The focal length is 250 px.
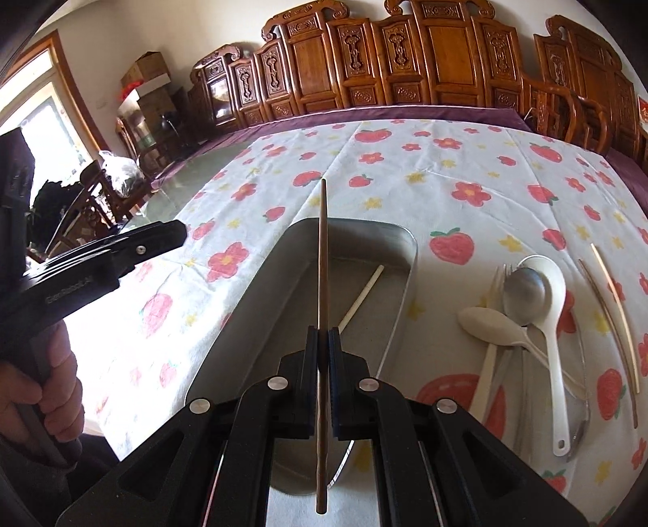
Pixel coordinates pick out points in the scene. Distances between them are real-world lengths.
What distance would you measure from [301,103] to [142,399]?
4.679ft

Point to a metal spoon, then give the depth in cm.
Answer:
[525,290], 16.1 cm

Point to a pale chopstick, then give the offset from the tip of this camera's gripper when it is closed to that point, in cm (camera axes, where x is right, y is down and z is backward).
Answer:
(363, 296), offset (3.6, -1.6, -9.6)

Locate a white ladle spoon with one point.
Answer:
(553, 324)

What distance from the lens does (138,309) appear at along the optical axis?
1.045ft

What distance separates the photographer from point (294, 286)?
0.254m

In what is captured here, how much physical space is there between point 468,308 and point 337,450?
0.156 m

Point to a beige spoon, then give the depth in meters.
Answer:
(486, 324), 0.168 meters

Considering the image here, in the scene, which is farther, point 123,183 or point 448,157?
point 123,183

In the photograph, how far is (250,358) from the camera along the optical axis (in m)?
0.206

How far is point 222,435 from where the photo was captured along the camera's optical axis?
0.211ft

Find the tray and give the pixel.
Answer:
[407,284]

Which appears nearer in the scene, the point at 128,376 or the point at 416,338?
the point at 416,338

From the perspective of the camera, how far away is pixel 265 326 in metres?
0.223

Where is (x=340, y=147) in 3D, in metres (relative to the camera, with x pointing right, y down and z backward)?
(0.036, -0.253, -0.457)

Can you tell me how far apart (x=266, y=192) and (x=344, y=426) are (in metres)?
0.407

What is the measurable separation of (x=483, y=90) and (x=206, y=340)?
130.2 centimetres

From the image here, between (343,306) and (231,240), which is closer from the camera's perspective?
(343,306)

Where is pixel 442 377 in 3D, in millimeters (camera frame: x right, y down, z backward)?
(91, 79, -162)

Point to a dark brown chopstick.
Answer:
(323, 251)

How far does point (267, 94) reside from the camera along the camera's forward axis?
1163 mm

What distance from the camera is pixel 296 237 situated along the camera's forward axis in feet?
0.781

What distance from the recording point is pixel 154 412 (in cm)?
19.8
